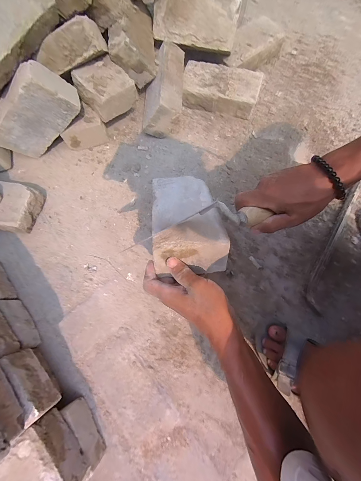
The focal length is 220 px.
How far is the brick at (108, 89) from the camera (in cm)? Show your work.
Edge pixels: (92, 61), (120, 115)
Real size ≈ 14.7 cm
Apparent size = √((120 − 92)² + (115 − 61)²) = 61 px
Depth = focal length × real size ÷ apparent size = 220 × 14.7 ÷ 61 = 53.0 cm
